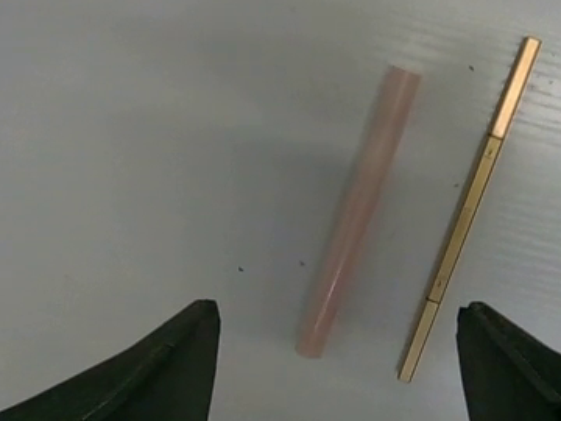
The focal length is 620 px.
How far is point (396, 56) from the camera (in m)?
0.247
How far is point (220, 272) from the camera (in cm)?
28.0
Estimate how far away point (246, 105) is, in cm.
26.2
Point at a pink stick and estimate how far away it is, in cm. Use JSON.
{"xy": [401, 83], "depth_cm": 24.9}
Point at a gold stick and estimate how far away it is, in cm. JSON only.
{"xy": [515, 86], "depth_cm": 23.9}
